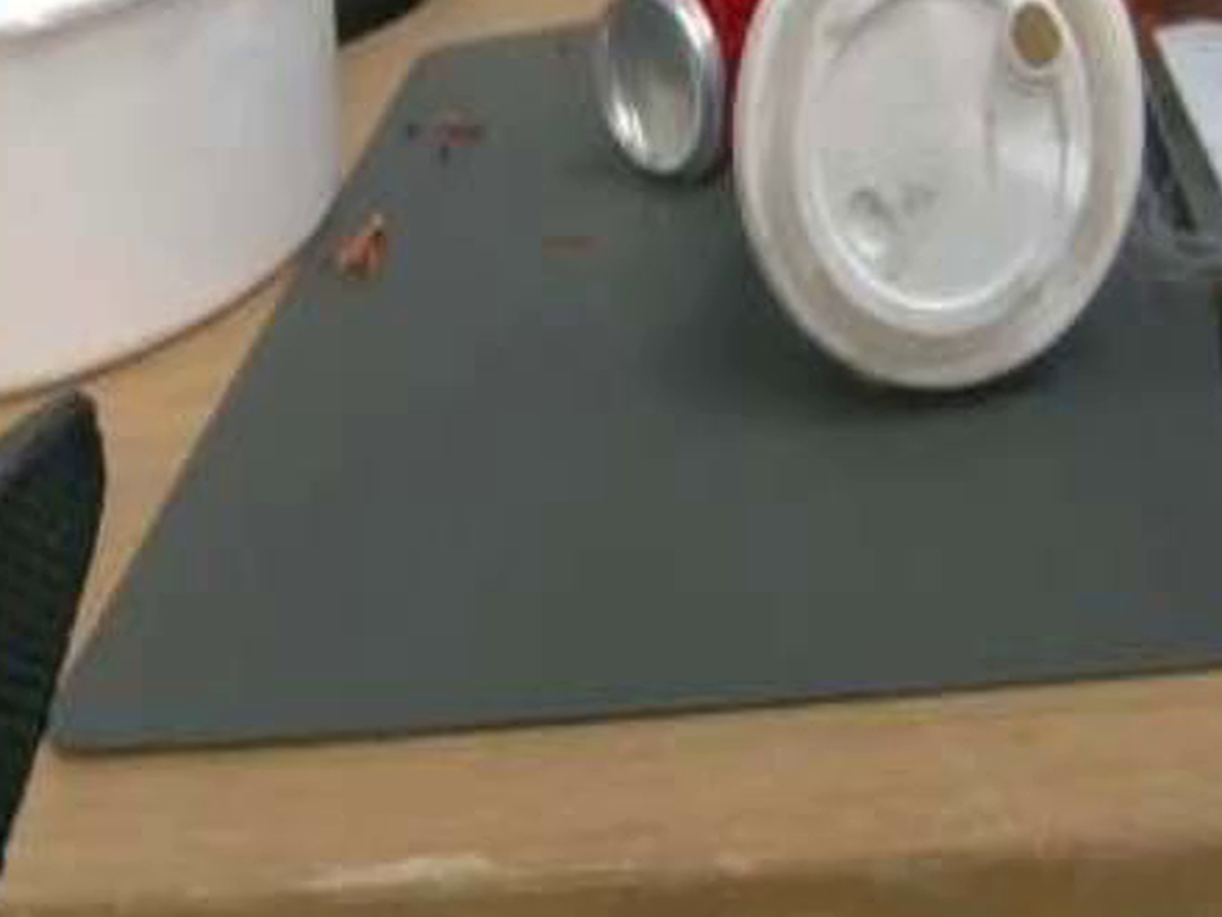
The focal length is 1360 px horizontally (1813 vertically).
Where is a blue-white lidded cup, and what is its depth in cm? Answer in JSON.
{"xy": [934, 123], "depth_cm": 30.0}
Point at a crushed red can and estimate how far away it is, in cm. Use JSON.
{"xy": [698, 51], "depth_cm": 42.5}
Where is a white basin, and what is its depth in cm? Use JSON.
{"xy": [31, 109], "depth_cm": 38.1}
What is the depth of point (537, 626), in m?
0.281
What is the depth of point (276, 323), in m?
0.428
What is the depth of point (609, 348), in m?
0.371
